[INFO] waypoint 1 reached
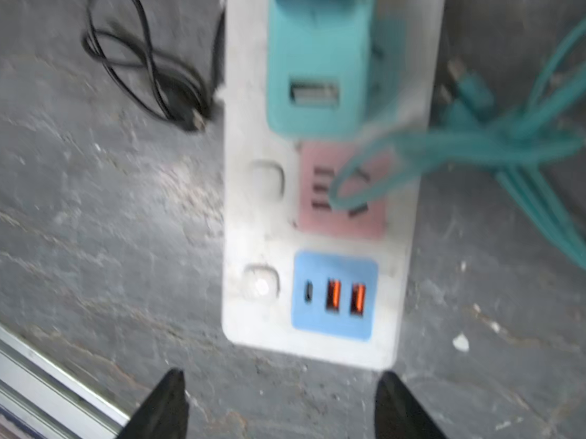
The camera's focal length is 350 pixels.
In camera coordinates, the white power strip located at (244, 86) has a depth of 13 centimeters.
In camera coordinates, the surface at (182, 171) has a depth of 18 centimeters.
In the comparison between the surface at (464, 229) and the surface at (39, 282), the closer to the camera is the surface at (464, 229).
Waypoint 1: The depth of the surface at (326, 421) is 21 centimeters.
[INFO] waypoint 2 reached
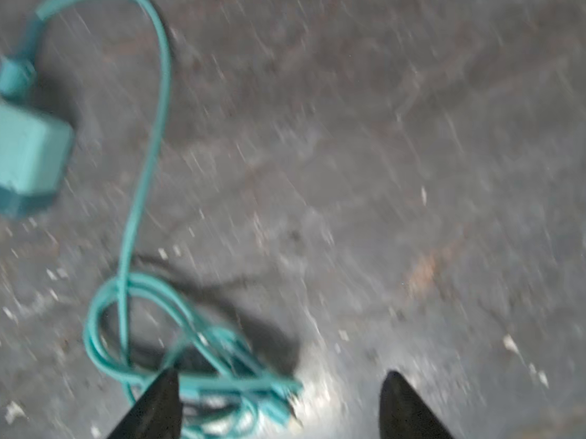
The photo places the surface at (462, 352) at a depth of 19 centimeters.
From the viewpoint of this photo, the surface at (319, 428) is 20 centimeters away.
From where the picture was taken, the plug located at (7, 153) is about 15 centimeters away.
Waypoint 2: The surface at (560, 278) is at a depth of 19 centimeters.
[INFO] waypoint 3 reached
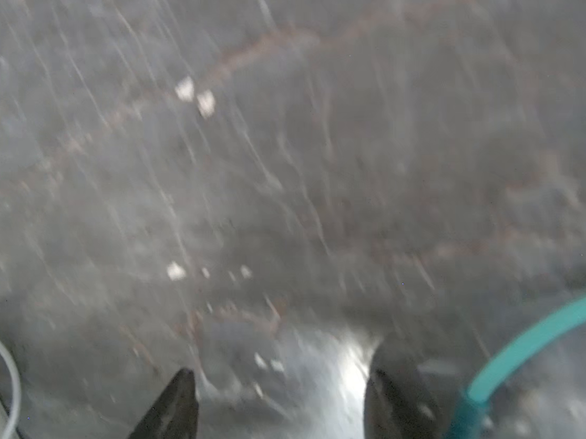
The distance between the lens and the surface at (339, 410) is 11 centimeters.
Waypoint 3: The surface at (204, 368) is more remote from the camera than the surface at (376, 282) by 3 centimeters.
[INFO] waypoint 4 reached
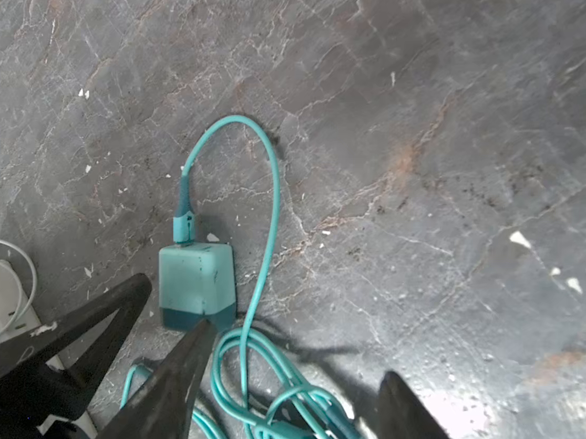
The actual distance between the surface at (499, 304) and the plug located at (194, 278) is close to 15 centimeters.
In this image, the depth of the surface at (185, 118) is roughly 22 centimeters.
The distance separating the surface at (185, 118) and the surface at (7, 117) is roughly 20 centimeters.
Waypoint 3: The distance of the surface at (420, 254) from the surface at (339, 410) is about 5 centimeters.
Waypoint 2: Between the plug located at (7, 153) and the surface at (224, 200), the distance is 10 centimeters.
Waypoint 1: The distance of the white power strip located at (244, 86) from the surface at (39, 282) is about 18 centimeters.
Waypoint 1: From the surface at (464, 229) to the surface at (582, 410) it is 10 centimeters.
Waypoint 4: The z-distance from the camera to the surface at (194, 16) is 20 centimeters.
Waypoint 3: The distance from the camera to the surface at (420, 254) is 9 centimeters.
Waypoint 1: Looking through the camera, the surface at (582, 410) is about 18 centimeters away.
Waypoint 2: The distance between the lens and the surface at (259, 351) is 19 centimeters.
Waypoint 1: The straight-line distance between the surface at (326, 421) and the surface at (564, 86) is 19 centimeters.
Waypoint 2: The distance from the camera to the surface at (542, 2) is 17 centimeters.
